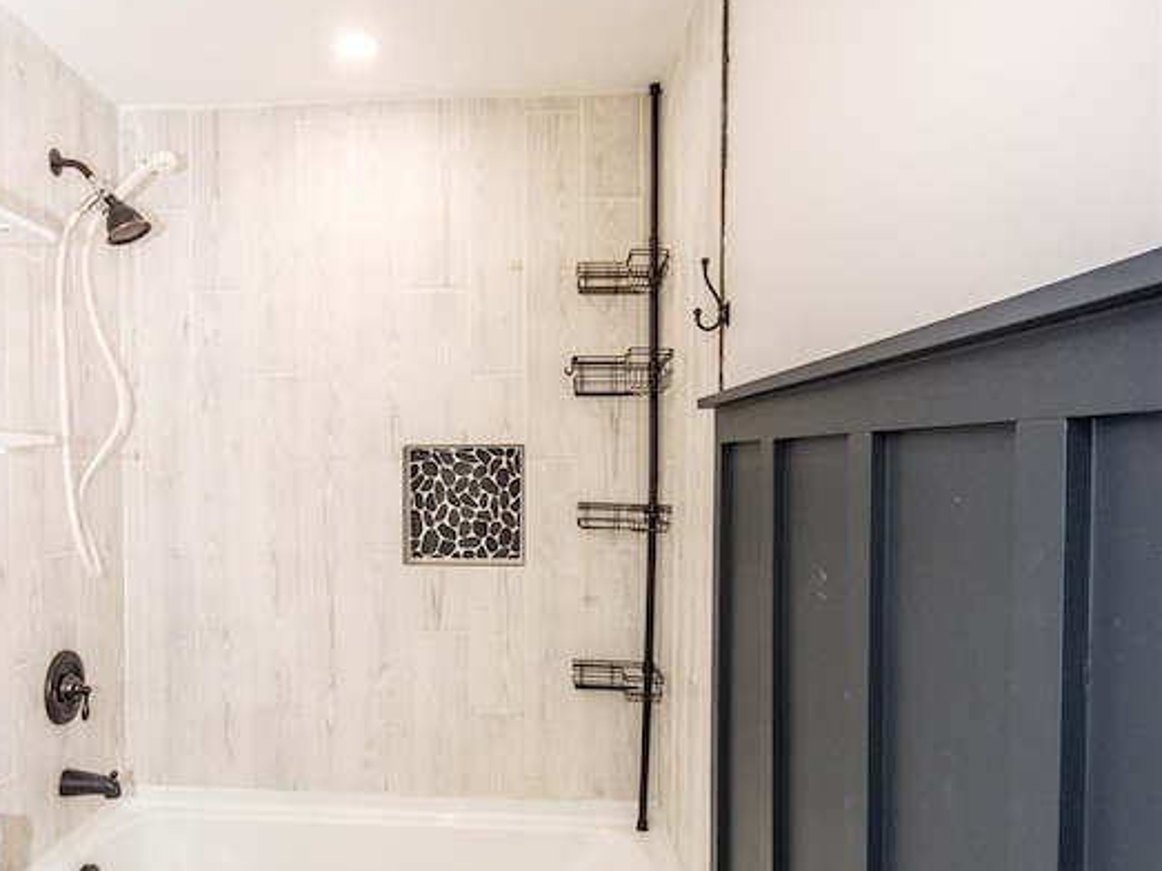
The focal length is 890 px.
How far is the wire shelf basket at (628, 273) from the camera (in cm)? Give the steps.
Edges: (575, 275), (668, 270)
Actual size ≈ 26.3 cm
Apparent size = √((668 - 575)² + (275 - 270)²) = 93 px
Distance = focal length · actual size / apparent size = 890 · 26.3 / 93 = 251.7 cm
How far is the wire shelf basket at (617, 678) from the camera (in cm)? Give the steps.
Edges: (571, 677), (662, 684)
Actual size ≈ 26.4 cm
Apparent size = √((662 - 571)² + (684 - 677)²) = 91 px
Distance = focal length · actual size / apparent size = 890 · 26.4 / 91 = 258.2 cm
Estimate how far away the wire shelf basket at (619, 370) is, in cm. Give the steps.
Edges: (566, 375), (671, 371)
Actual size ≈ 30.0 cm
Apparent size = √((671 - 566)² + (375 - 371)²) = 105 px
Distance = focal length · actual size / apparent size = 890 · 30.0 / 105 = 254.3 cm
